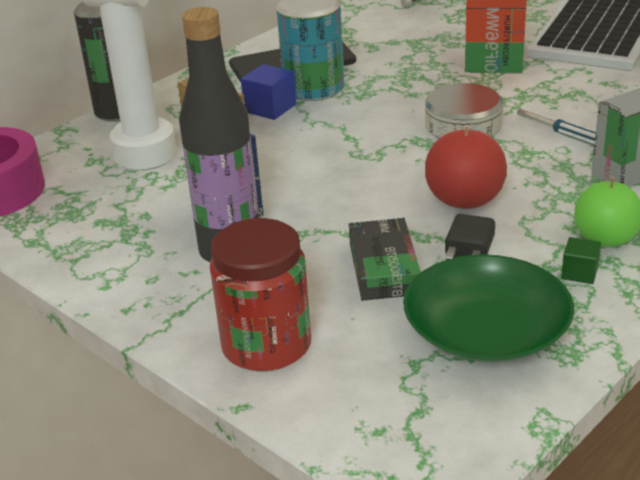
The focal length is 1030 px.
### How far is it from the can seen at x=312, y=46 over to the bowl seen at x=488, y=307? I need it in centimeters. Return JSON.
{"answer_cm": 44.0}

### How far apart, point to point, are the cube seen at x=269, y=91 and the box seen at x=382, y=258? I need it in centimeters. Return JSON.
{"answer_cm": 33.9}

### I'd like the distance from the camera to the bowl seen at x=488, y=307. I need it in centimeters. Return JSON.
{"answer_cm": 86.4}

